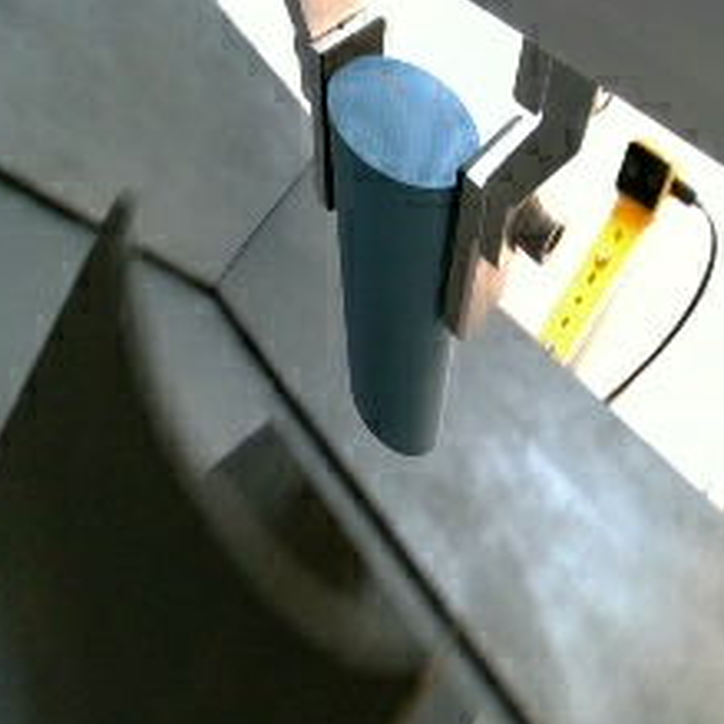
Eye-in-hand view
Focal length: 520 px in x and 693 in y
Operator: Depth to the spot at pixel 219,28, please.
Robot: around 464 millimeters
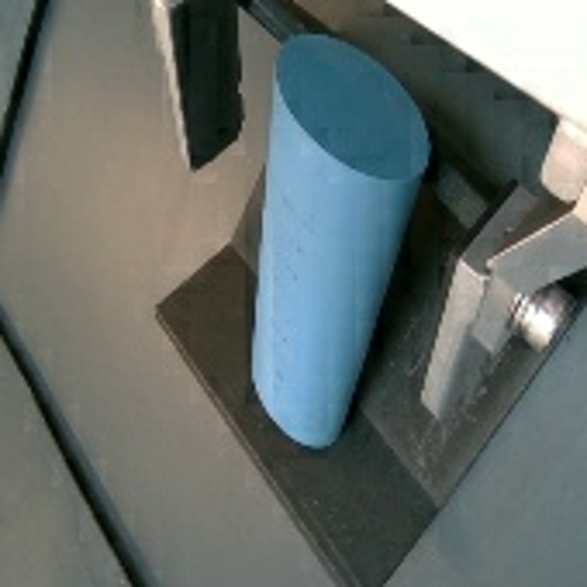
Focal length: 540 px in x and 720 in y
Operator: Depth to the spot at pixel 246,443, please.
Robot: around 197 millimeters
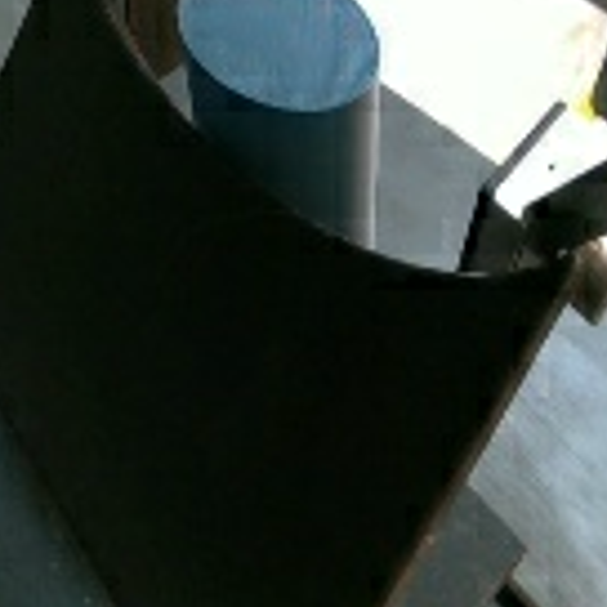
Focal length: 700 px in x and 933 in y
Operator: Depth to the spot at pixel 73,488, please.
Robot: around 125 millimeters
